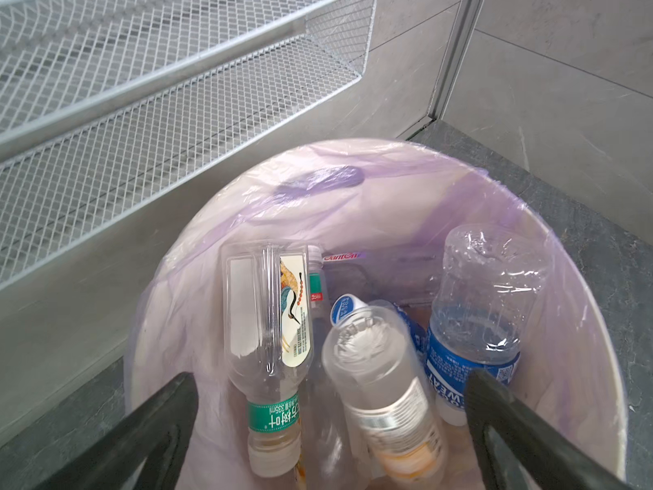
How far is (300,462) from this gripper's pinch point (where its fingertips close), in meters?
0.176

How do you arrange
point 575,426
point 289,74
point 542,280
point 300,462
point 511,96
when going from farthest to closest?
point 511,96, point 289,74, point 300,462, point 542,280, point 575,426

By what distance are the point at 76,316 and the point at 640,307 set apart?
0.863 meters

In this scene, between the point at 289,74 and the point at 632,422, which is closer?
the point at 289,74

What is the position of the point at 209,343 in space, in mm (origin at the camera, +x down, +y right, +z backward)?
(69, -89, -215)

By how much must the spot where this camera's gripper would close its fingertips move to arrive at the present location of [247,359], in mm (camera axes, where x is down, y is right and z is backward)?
(33, -60, -115)

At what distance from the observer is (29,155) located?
22.7 centimetres

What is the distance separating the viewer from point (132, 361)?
0.145 meters

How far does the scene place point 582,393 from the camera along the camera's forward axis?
0.149 meters

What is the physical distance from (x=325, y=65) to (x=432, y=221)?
19.7cm

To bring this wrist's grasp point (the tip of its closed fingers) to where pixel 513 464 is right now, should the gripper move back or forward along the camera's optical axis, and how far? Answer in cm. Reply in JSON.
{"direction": "back", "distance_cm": 1.7}

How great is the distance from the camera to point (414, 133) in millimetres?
675

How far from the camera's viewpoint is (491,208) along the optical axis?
0.204 meters

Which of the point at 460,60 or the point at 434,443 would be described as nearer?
the point at 434,443

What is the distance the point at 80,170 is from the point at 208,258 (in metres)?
0.135

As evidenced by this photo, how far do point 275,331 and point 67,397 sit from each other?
0.414 metres

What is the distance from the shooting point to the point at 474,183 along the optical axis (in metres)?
0.207

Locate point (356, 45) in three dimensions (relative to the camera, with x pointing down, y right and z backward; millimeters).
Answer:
(-193, 32, -274)

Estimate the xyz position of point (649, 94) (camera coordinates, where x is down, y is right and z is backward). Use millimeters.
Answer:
(-240, 553, -444)

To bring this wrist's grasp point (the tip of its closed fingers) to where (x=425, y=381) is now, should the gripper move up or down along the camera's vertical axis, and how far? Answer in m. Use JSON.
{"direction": "down", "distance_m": 0.044}

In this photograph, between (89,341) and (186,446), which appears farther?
(89,341)

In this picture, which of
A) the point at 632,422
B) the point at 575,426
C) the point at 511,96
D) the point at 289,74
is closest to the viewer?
the point at 575,426

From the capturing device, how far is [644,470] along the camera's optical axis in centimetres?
35.6

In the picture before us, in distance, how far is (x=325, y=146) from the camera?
0.732 ft

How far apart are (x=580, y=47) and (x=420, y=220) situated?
529 millimetres

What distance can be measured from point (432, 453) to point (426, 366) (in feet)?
0.168

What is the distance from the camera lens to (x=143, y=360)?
0.493ft
